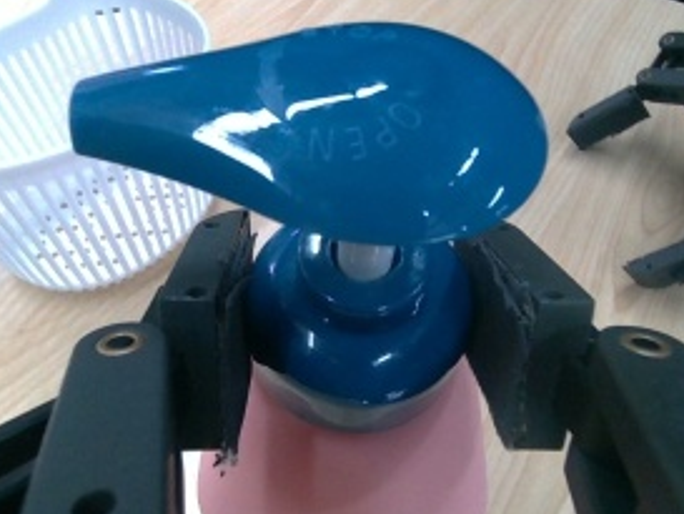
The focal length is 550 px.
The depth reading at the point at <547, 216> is 0.308 m.
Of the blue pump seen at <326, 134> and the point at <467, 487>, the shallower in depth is the blue pump seen at <326, 134>.
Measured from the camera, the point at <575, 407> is 0.079 m away.
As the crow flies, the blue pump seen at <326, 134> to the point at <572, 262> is 0.266 m.
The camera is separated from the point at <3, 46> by 0.240 m.
